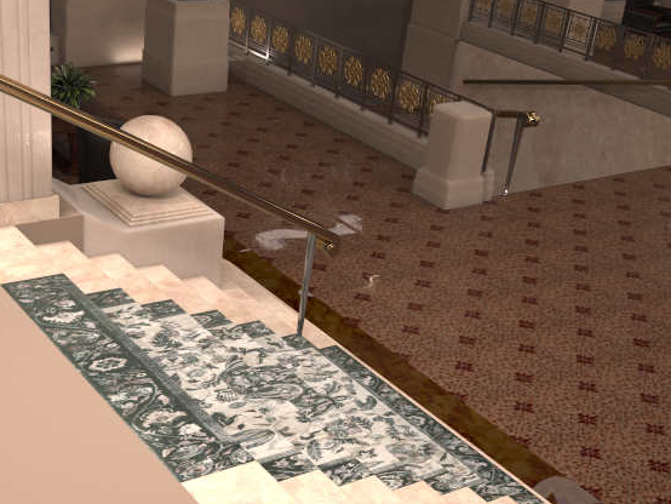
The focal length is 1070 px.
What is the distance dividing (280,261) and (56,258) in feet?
8.49

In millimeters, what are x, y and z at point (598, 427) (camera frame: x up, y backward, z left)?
(-1048, -6427, -1572)

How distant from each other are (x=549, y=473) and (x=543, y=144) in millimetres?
9327

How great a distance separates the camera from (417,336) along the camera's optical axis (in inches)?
285

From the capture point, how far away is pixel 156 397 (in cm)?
432

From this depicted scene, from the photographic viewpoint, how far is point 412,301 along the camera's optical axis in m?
7.73

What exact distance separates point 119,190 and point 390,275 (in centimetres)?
232

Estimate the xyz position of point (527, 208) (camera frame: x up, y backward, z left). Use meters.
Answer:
(0.36, -9.74, -1.69)

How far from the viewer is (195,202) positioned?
664 centimetres

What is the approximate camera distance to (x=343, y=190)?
31.6 ft

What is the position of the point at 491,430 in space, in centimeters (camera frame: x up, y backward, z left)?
(-104, -624, -91)

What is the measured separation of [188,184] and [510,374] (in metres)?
3.70

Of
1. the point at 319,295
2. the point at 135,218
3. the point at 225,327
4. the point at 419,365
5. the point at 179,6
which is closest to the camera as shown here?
the point at 225,327

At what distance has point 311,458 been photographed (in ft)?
14.8

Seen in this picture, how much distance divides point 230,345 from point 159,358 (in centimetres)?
75

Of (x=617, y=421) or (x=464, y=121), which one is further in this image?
(x=464, y=121)

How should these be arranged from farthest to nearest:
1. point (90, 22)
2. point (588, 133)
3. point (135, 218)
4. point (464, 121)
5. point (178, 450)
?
point (588, 133) → point (90, 22) → point (464, 121) → point (135, 218) → point (178, 450)

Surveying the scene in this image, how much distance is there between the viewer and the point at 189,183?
938cm

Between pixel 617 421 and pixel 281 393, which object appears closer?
pixel 281 393

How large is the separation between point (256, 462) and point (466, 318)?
380 centimetres

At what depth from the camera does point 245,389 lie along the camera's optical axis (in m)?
4.98

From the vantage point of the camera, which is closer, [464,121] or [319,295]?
[319,295]

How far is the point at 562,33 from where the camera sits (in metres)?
14.4
